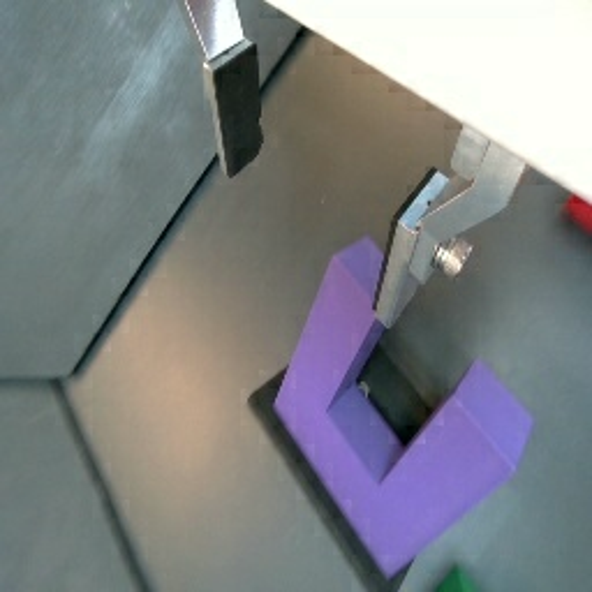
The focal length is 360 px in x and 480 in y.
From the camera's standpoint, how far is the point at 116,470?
30.5 centimetres

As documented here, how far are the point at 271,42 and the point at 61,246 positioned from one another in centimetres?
22.0

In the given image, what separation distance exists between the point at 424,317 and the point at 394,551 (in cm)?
11.1

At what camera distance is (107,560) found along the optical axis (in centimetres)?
27.8

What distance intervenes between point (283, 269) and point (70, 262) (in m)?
0.184

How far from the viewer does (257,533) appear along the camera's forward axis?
0.848 feet

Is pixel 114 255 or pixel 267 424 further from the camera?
pixel 114 255

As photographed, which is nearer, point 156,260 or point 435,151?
point 435,151

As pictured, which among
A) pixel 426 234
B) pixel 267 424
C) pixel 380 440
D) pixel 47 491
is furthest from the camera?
pixel 47 491

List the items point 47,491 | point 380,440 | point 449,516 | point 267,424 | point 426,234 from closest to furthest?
1. point 426,234
2. point 449,516
3. point 380,440
4. point 267,424
5. point 47,491

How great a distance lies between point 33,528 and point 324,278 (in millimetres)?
274

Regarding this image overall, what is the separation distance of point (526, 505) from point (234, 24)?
0.245 metres

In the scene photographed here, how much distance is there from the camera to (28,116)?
27.7cm

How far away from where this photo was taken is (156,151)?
0.301m

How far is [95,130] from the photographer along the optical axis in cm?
28.9

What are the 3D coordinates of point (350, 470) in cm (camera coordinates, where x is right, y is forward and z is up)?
(3.4, 20.0, -7.3)

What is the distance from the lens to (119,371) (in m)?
0.320

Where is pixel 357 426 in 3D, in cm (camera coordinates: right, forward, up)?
(3.9, 20.5, -5.6)

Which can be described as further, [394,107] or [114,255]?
[114,255]

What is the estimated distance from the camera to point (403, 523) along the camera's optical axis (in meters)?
0.182

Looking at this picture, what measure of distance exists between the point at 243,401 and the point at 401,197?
16.4 centimetres

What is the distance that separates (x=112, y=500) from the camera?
30.2cm

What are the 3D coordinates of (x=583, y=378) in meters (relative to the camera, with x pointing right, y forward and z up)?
(0.173, 0.210, -0.036)
